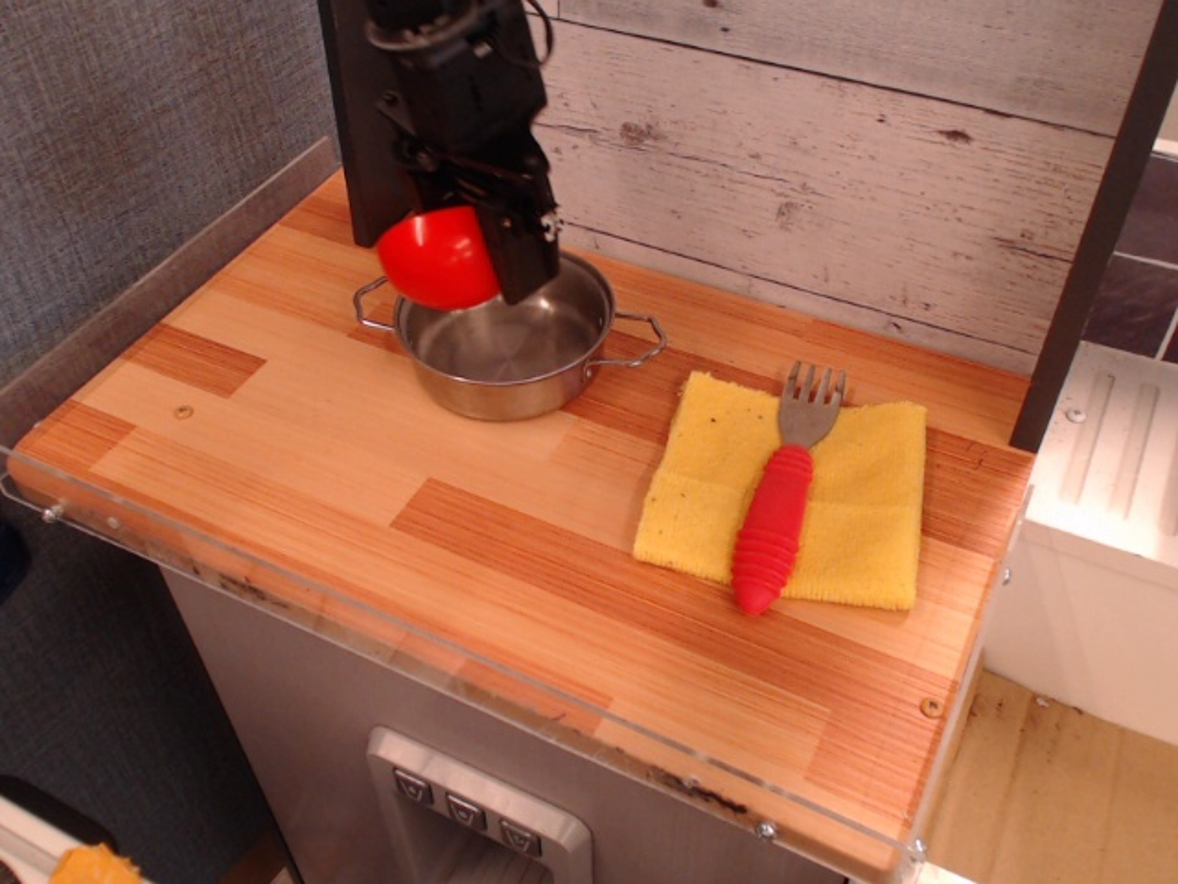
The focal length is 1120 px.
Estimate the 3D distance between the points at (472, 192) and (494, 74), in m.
0.047
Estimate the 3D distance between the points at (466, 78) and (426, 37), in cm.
2.5
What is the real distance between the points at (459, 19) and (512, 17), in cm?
2.6
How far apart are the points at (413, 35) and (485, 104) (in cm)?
3.9
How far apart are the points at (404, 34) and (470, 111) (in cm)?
3.7
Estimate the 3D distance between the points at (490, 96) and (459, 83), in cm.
1.5
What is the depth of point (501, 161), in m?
0.403
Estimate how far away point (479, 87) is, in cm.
40.9
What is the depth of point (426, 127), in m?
0.421
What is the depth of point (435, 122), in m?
0.412
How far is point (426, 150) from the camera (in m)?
0.426
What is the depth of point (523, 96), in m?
0.424
